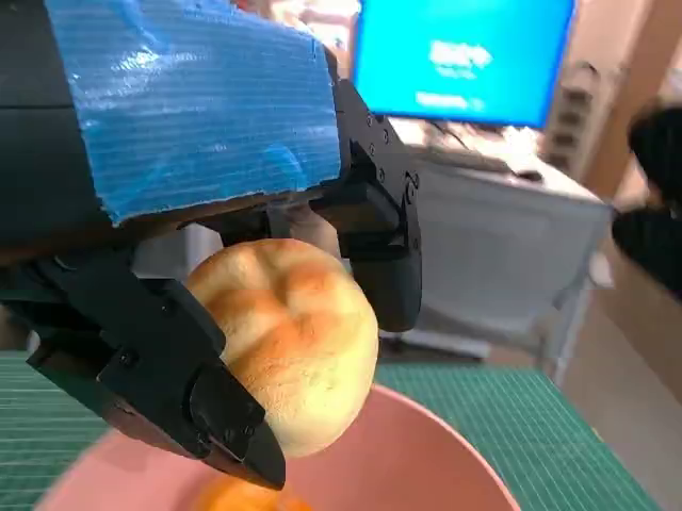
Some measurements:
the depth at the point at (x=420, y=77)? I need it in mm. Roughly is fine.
1032 millimetres
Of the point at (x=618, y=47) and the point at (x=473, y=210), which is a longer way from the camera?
The point at (x=618, y=47)
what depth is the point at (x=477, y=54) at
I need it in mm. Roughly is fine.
1004 millimetres
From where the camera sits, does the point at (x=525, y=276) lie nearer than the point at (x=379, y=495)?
No
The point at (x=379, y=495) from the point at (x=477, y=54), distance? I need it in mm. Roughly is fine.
1036 millimetres
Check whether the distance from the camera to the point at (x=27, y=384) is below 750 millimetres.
Yes
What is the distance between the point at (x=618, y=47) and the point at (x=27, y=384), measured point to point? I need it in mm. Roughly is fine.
4646 millimetres
